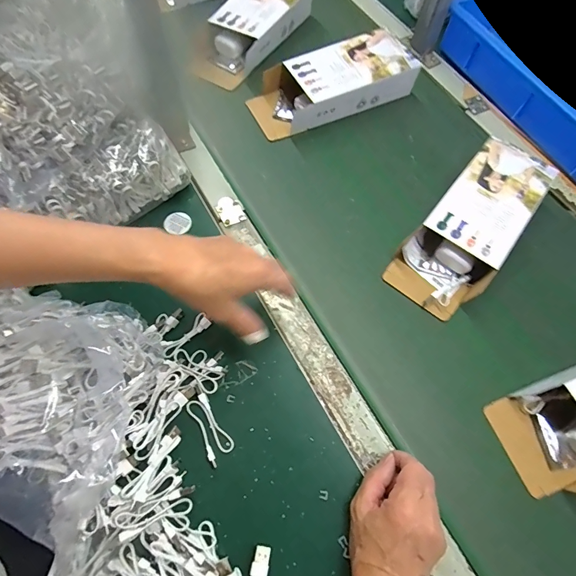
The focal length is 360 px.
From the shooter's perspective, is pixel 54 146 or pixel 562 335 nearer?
pixel 54 146

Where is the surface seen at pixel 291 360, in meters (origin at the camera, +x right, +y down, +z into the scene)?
(0.004, 0.081, 0.406)

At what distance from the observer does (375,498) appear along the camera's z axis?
0.329 metres

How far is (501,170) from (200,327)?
16.87 inches

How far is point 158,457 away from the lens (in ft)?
1.142

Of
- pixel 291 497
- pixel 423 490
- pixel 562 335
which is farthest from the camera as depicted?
pixel 562 335

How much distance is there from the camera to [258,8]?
0.586m

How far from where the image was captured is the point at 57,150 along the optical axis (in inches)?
14.78

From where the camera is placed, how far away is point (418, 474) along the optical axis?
32.4 cm

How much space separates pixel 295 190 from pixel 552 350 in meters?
0.412

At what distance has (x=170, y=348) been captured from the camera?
0.399m

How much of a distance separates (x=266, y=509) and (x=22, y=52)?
51.2cm

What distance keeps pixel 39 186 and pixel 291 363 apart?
1.080ft

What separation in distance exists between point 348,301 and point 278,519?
340 mm

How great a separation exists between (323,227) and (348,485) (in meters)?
0.379

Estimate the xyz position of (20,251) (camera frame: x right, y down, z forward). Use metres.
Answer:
(-0.186, -0.026, 0.251)

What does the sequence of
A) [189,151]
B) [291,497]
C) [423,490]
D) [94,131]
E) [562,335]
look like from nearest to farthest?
[423,490] → [291,497] → [94,131] → [562,335] → [189,151]

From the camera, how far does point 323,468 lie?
35.9cm

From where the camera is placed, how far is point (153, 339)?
0.399 meters

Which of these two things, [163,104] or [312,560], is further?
[163,104]

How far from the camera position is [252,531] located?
33.7 centimetres

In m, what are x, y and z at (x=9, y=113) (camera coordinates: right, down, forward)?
(-0.271, -0.170, 0.350)

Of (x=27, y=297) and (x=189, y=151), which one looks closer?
(x=27, y=297)
